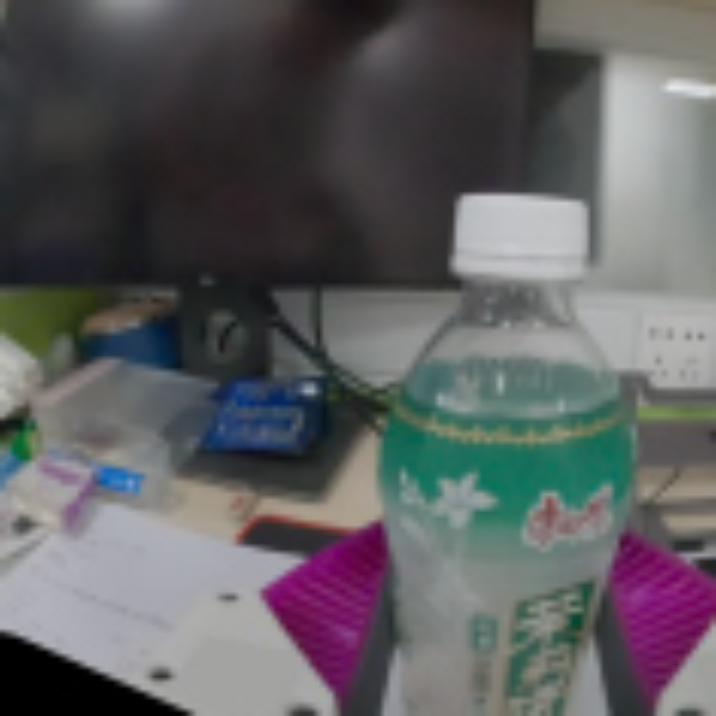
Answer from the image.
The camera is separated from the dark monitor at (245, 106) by 0.41 metres.
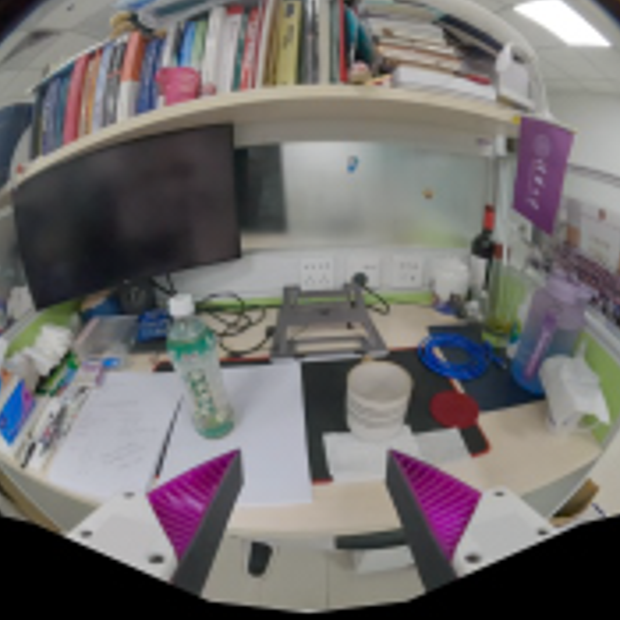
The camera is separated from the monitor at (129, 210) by 0.55 metres.
